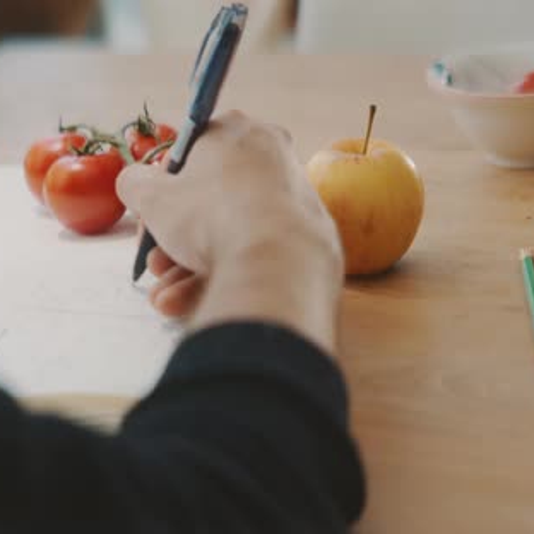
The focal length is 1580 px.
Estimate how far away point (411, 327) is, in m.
0.94
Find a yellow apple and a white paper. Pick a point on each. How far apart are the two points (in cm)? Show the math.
Yellow apple: pixel (368, 201), depth ≈ 98.1 cm
White paper: pixel (2, 283), depth ≈ 103.9 cm
Offset in the image plane ≈ 24.1 cm
Depth offset = 103.9 − 98.1 = 5.8 cm
Straight-line distance = √(offset in the image plane² + depth offset²) = √(24.1² + 5.8²) = 24.8 cm
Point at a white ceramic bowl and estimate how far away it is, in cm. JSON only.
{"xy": [529, 112], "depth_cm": 111.2}
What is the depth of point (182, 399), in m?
0.74
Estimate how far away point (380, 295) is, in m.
0.98
